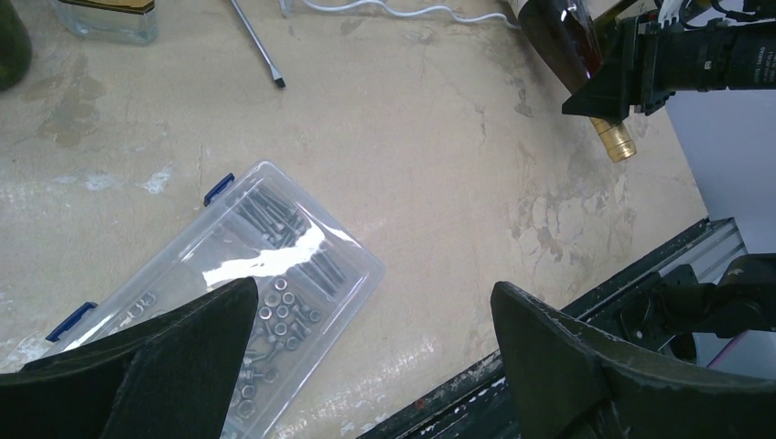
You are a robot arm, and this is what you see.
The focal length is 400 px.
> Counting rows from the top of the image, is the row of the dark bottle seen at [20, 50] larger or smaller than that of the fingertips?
smaller
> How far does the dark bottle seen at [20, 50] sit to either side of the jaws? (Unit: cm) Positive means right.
-23.9
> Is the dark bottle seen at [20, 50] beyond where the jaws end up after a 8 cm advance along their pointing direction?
yes
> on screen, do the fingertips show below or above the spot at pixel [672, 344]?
above
